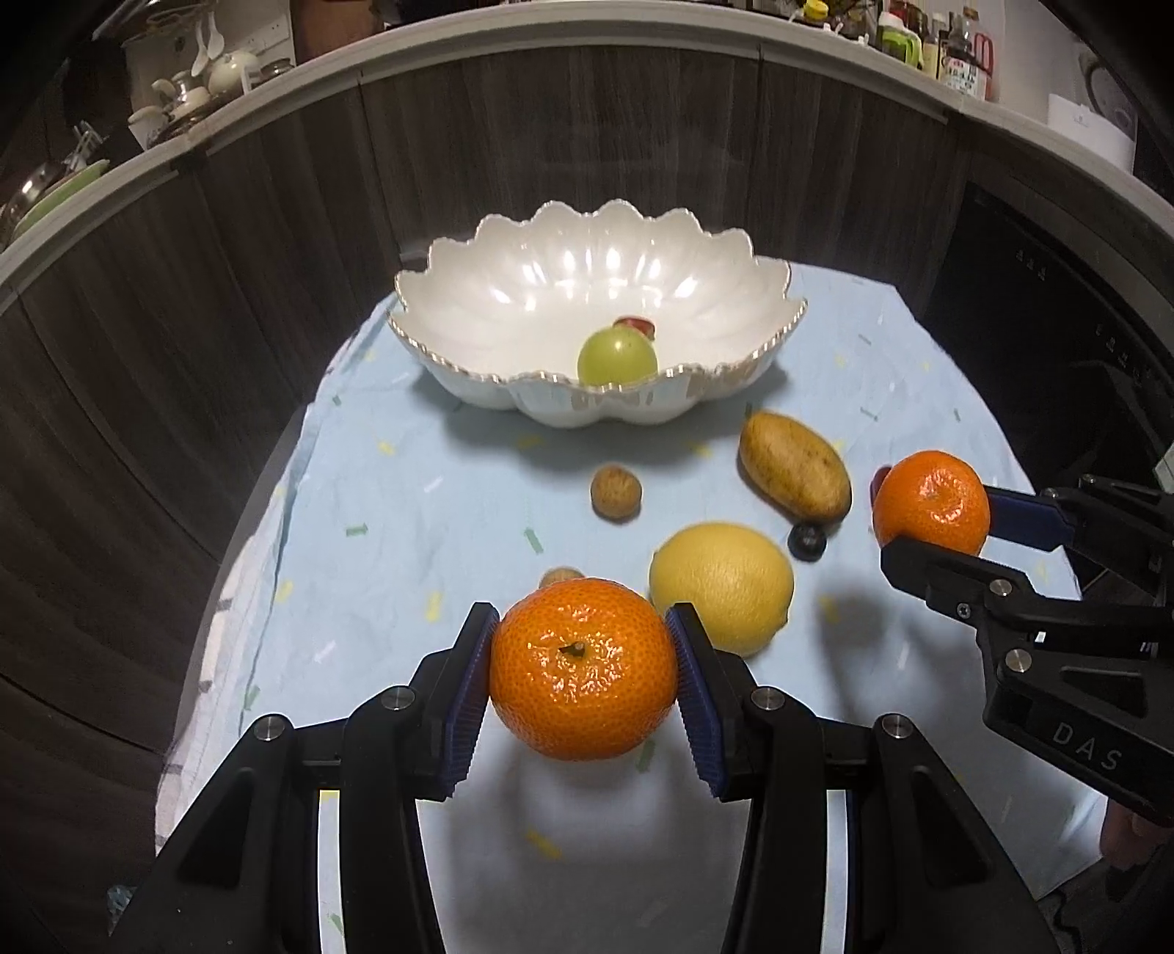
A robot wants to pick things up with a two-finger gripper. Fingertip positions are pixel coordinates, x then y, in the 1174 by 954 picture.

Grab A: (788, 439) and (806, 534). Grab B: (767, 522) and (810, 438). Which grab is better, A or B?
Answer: B

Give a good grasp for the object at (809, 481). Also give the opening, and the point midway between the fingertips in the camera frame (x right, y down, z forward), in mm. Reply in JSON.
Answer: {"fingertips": [[736, 507], [846, 461]], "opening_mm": 87, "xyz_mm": [119, -10, 230]}

